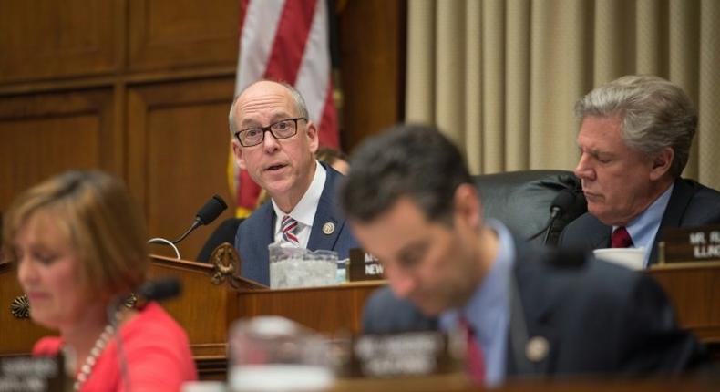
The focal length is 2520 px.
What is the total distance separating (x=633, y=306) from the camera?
476 centimetres

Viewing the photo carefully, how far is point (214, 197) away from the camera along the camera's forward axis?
29.7 feet

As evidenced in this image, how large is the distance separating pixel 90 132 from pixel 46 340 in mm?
7286

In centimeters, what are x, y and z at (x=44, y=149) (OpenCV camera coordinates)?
(-169, -25, 1352)

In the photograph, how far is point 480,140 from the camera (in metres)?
11.5

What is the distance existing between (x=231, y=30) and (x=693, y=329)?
247 inches

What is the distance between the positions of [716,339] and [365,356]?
258 cm

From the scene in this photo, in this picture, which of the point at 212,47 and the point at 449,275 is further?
the point at 212,47

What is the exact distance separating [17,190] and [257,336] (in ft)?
31.4

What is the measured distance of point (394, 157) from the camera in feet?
15.2

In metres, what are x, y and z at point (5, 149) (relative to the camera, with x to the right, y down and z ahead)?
(-1.92, -0.25, 13.63)

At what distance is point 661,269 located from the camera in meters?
6.74

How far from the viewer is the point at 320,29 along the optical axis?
12.0 m

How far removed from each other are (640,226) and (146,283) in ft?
10.3

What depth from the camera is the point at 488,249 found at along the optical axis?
16.2 ft

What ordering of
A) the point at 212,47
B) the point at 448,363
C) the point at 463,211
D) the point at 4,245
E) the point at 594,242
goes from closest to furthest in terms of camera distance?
1. the point at 448,363
2. the point at 463,211
3. the point at 4,245
4. the point at 594,242
5. the point at 212,47

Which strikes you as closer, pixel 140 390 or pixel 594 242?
pixel 140 390

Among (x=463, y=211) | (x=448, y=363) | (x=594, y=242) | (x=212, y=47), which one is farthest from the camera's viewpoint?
(x=212, y=47)

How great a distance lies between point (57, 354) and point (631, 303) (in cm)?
109

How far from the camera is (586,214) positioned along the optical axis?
8820 millimetres

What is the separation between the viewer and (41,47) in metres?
13.5

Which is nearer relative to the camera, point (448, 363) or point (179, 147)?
point (448, 363)

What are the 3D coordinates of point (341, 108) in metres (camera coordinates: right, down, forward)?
(-0.09, -0.42, 12.00)
